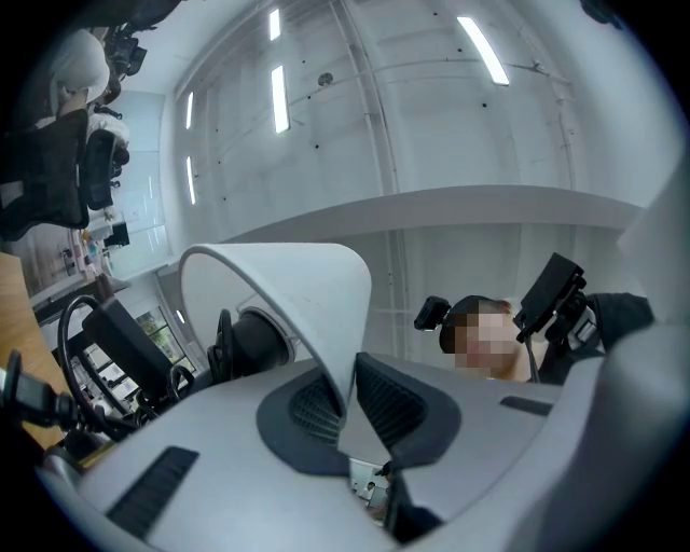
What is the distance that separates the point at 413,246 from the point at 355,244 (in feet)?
2.830

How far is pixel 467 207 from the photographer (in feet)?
2.505

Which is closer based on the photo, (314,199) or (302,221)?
(302,221)

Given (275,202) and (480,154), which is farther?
(275,202)

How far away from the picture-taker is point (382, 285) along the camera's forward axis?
2.442 meters

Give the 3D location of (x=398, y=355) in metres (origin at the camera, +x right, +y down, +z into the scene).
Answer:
(0.935, 1.448, 2.715)

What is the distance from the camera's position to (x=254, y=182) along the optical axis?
2.953 m

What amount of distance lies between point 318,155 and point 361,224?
7.141 feet

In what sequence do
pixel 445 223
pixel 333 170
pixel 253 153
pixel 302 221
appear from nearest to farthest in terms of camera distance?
pixel 445 223 → pixel 302 221 → pixel 333 170 → pixel 253 153

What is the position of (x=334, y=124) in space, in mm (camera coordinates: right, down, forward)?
(-189, -2393, 2031)

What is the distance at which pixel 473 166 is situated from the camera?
1.489 m

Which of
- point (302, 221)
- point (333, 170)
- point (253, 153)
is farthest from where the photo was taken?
point (253, 153)

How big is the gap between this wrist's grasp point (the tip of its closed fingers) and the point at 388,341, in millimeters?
2907

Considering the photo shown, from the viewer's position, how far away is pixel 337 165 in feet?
7.441

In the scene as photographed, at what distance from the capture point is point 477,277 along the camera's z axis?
6.350 ft

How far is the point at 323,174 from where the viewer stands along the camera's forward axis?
2.403 metres

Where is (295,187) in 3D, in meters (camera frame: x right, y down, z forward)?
(-0.916, -1.602, 2.669)

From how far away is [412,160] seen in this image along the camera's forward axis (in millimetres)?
1735

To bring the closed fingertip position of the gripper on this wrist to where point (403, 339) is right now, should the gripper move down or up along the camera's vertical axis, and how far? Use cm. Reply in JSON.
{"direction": "down", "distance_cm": 101.9}

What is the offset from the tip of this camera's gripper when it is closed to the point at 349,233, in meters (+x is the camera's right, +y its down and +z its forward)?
(0.013, -0.338, 0.971)

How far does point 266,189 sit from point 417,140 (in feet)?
9.291

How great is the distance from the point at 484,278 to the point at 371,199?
6.810 ft

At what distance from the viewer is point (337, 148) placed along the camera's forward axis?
2166mm

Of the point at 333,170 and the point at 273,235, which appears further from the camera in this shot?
the point at 333,170

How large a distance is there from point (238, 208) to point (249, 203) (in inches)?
16.91

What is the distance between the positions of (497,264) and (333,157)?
2.876 m

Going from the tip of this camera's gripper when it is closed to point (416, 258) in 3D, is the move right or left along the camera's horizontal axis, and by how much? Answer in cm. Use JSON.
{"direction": "right", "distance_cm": 95.5}
